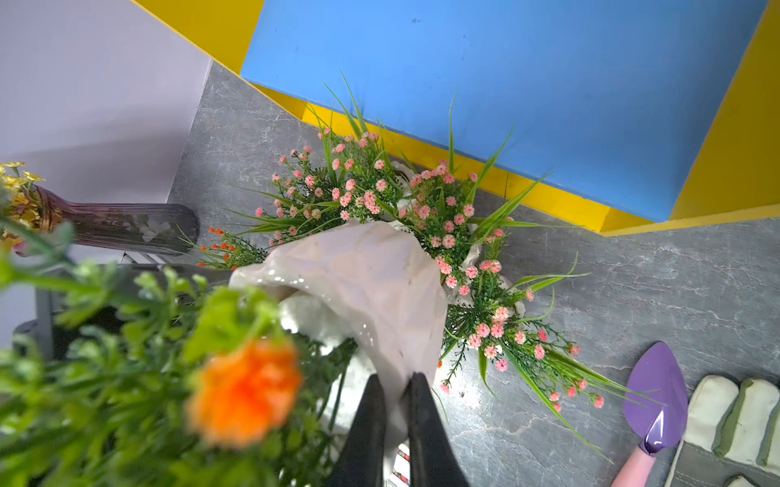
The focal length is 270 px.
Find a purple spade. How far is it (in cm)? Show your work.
Location: (656, 418)
Opposite edges: (624, 412), (686, 421)
Size in the image = √((686 − 624)² + (421 − 412)²) = 63 px
True size ≈ 6.6 cm
Depth = focal length × true size / size in the image = 270 × 6.6 / 63 = 28.3 cm
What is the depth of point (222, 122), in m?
0.556
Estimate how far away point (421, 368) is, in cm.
9.5
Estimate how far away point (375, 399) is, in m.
0.082
